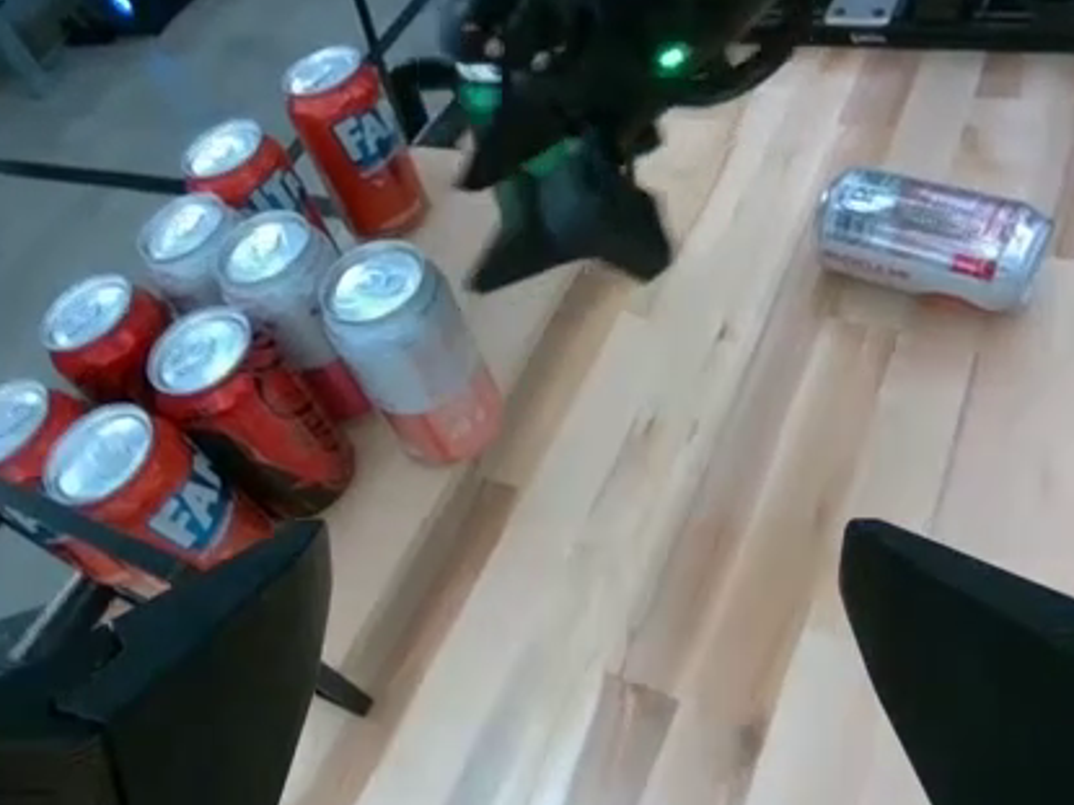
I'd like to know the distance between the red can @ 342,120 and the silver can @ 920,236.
Estimated: 35.9 cm.

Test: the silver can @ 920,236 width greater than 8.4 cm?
no

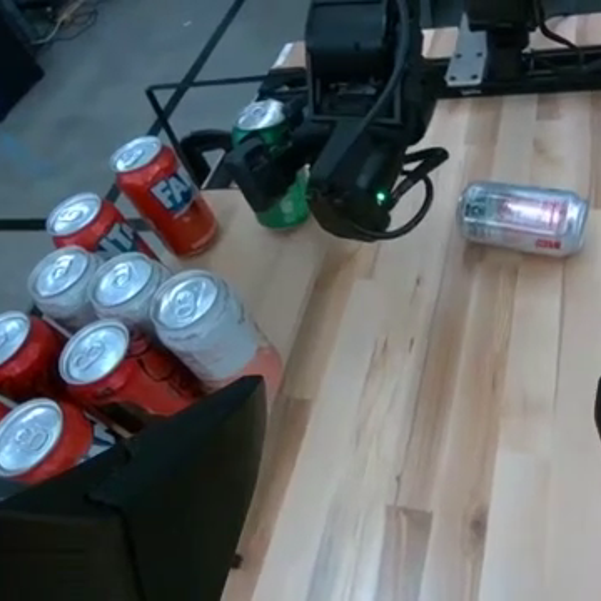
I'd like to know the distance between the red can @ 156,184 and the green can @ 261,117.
Estimated: 12.3 cm.

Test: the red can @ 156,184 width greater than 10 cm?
no

